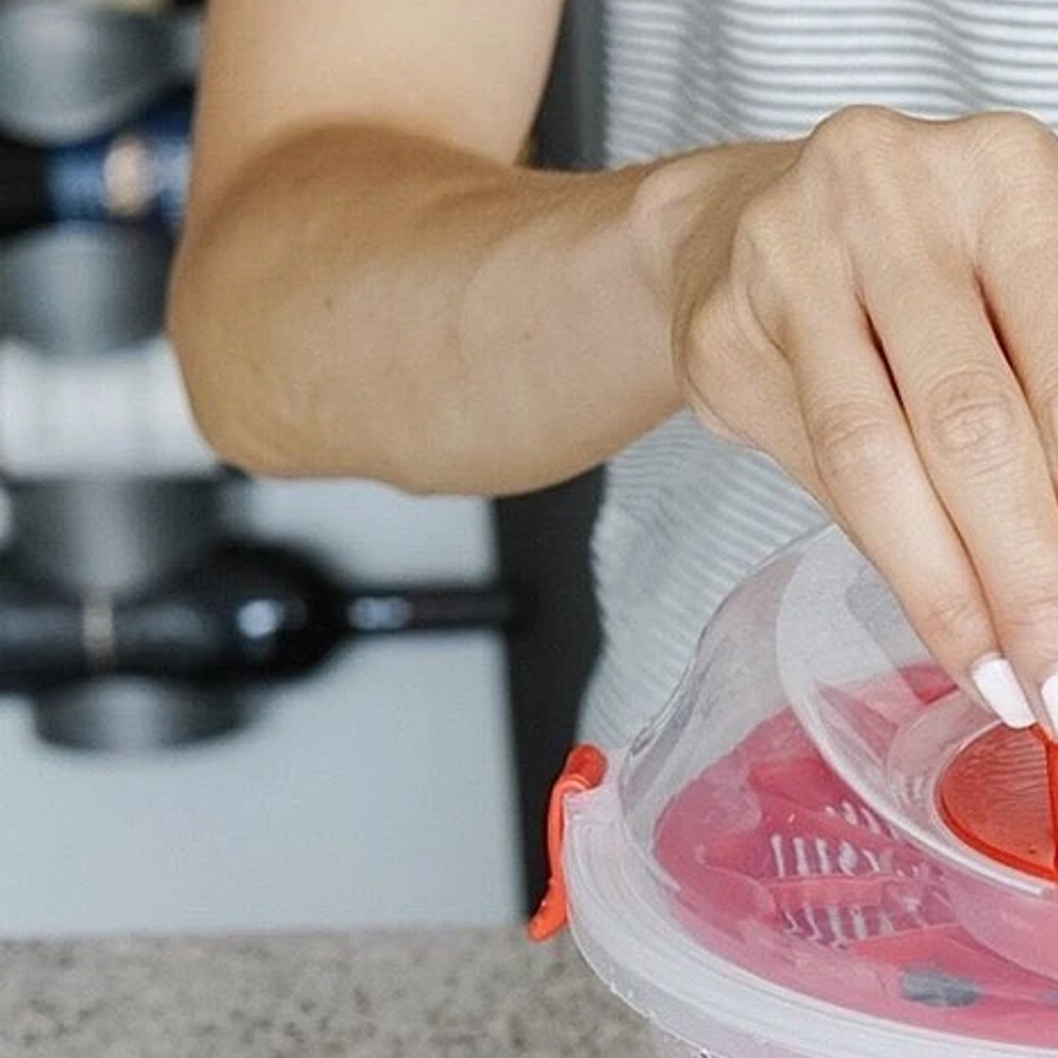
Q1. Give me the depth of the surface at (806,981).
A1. ~72.9 cm.

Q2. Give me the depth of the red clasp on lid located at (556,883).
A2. ~78.2 cm.

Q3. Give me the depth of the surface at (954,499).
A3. ~72.7 cm.

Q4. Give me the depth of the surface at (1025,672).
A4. ~72.7 cm.

